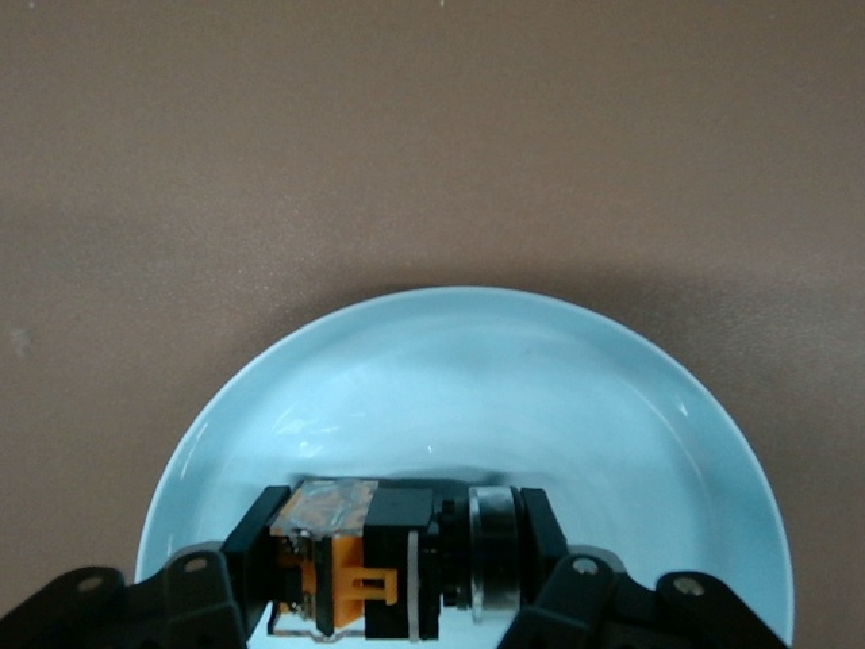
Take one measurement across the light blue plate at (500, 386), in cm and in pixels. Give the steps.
Real span ~ 16.1 cm
Edges: (195, 421), (764, 478)
Span in the image = sqrt((764 - 195)**2 + (478 - 421)**2) = 572 px
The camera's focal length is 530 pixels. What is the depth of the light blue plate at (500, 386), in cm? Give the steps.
Depth = focal length * real span / span in the image = 530 * 16.1 / 572 = 14.9 cm
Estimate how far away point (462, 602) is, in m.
0.13
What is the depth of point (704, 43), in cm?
15.8
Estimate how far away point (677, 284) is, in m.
0.16
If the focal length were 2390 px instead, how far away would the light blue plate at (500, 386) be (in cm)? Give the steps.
Depth = focal length * real span / span in the image = 2390 * 16.1 / 572 = 67.3 cm
